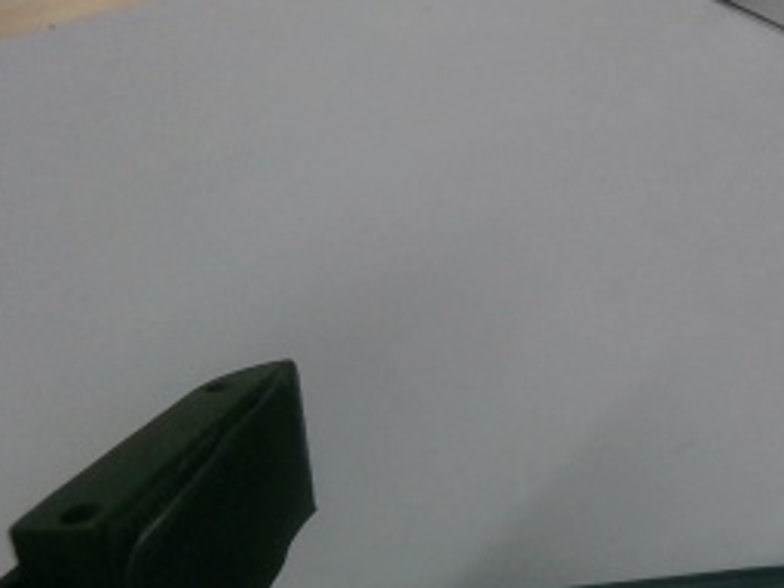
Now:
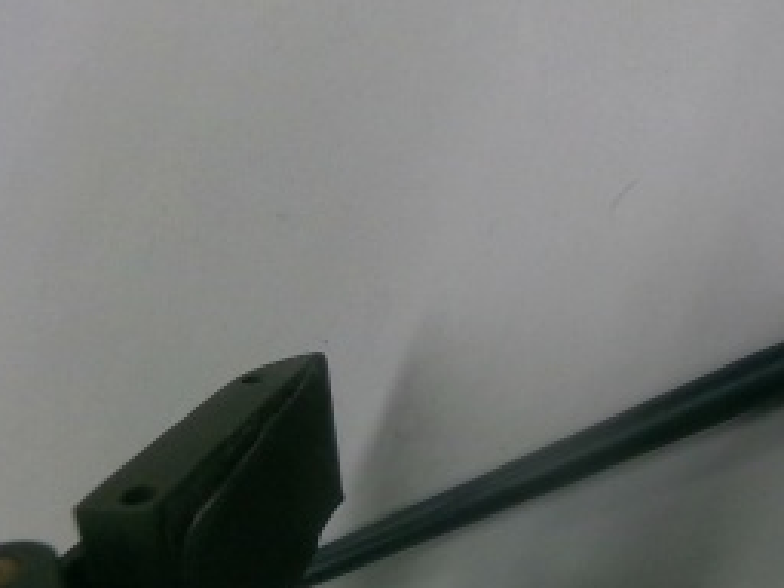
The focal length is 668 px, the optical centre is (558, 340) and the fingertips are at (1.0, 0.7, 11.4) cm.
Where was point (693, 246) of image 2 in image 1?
[728, 485]
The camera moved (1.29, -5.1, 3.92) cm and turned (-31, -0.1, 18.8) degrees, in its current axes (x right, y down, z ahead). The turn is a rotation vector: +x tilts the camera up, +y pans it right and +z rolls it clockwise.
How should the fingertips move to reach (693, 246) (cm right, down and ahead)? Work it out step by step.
In image 1: (728, 485)
Lens distortion: small
Corrected for the turn = (728, 485) rotated by (31, 0.1, -18.8) degrees = (716, 51)
Disparity in y = 51 - 246 = -195 px
Pixels from centre = 51 - 340 = -289 px
Depth = (focal length * move down - pixels from centre * move ahead) / disparity = (668 * (-5.1) - (-289) * 3.92) / (-195) = (-3406.8 - (-1132.88)) / (-195) = -2273.92 / (-195) = 11.7 cm
Right of the camera = (x - centre x) * depth / focal length = (693 - 558) * 11.7 / 668 = 2.4 cm
Down from the camera = (y - centre y) * depth / focal length = (246 - 340) * 11.7 / 668 = -1.6 cm
From the fingertips = (right, down, depth) - fingertips = (2.4, -1.6, 11.7) - (1.0, 0.7, 11.4) = (1.4, -2.3, 0.3) cm
If I closed now, would that point be between the fingertips? no
